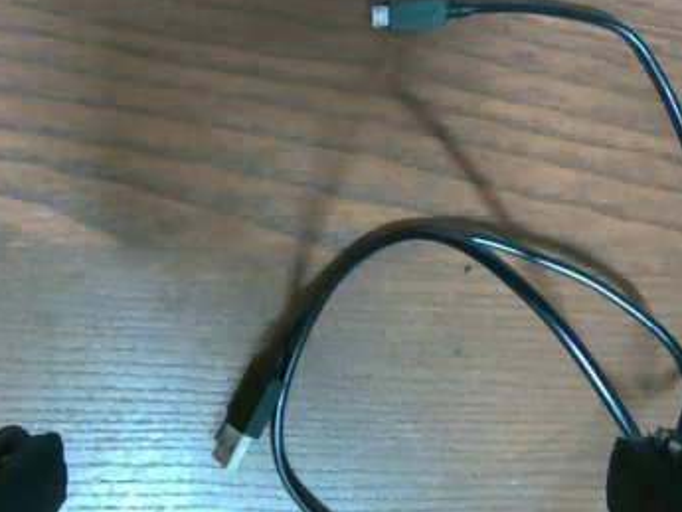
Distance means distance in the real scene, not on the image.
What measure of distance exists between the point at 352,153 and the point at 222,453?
115mm

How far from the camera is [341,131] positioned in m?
0.23

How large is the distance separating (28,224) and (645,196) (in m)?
0.23

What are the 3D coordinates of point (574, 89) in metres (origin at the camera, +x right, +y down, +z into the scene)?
(0.090, -0.064, 0.246)

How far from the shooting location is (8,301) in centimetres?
20.9

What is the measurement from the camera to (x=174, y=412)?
0.722 ft

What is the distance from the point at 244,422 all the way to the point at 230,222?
0.225 ft

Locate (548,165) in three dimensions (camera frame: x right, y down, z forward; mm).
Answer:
(79, -35, 244)

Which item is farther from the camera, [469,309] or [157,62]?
[469,309]

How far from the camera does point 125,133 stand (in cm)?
21.5

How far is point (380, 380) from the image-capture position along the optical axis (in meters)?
0.23

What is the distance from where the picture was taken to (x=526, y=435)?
0.804ft

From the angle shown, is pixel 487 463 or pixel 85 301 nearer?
pixel 85 301

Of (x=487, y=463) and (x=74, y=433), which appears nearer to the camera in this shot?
(x=74, y=433)

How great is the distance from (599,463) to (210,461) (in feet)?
0.49

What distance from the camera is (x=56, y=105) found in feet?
0.69

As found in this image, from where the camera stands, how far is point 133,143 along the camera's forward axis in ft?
0.71

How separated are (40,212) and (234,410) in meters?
0.09

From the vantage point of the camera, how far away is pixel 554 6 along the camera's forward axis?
0.792 feet

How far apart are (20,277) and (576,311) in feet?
0.66

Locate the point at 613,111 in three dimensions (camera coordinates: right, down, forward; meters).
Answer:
(0.107, -0.057, 0.249)
